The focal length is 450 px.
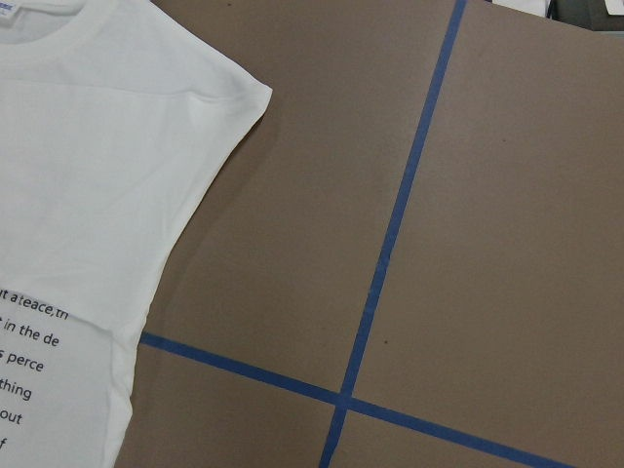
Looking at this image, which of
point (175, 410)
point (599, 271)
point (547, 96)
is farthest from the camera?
point (547, 96)

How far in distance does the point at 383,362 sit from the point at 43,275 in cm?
30.2

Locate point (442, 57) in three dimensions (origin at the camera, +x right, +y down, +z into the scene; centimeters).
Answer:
(12.4, -16.8, 43.2)

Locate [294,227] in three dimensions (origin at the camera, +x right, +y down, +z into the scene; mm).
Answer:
(-16, -4, 401)

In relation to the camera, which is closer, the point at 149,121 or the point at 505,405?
the point at 505,405

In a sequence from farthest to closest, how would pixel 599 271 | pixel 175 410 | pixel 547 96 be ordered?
pixel 547 96 > pixel 599 271 > pixel 175 410

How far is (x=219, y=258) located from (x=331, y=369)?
135 millimetres

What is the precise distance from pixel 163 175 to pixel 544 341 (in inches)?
14.32

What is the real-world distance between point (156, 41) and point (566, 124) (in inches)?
15.57

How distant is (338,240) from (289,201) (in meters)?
0.057

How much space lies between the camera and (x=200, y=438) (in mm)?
368

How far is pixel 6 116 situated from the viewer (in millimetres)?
416

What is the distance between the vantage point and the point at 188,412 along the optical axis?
0.372m

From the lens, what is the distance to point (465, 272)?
0.395 metres

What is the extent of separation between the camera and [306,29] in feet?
1.431

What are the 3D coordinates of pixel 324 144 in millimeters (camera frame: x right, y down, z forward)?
(10, -81, 415)

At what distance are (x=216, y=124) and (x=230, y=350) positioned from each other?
0.666 feet

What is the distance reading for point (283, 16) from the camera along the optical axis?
438 millimetres

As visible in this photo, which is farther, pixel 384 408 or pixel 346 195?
pixel 346 195

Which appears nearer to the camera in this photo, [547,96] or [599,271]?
[599,271]

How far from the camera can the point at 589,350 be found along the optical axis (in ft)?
1.263

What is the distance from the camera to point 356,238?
0.400 m

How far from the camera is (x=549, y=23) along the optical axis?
0.439 m
